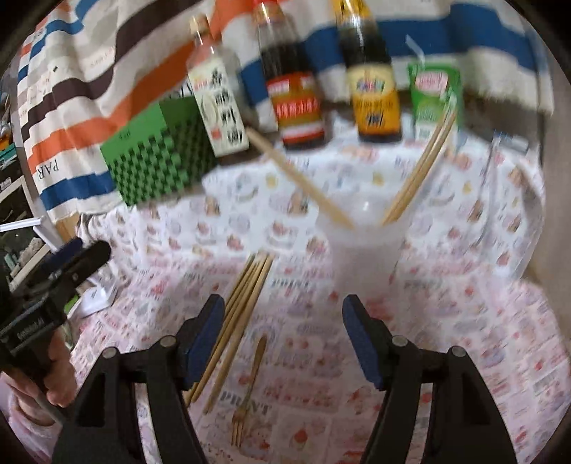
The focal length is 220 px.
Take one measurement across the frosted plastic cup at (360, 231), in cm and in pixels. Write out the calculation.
Real size ~ 13.0 cm
Edges: (339, 295), (373, 193)
Size in the image = sqrt((373 - 339)**2 + (295 - 193)**2) = 108 px
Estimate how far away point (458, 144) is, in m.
0.180
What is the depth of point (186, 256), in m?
0.399
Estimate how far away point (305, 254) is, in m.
0.331
